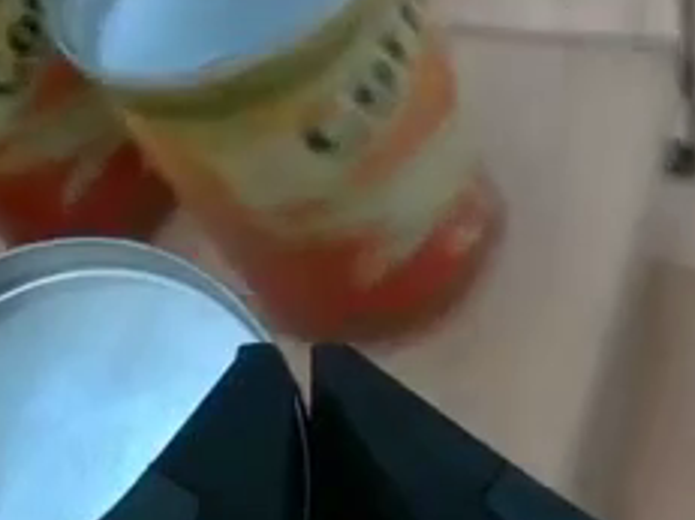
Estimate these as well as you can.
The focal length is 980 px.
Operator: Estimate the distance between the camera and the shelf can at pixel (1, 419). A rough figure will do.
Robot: around 0.14 metres
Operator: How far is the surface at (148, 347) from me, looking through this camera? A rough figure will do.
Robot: around 0.14 metres
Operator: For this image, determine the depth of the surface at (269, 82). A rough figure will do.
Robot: around 0.16 metres
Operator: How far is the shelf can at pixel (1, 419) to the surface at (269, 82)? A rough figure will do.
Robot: around 0.07 metres
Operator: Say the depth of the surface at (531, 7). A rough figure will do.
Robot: around 0.34 metres
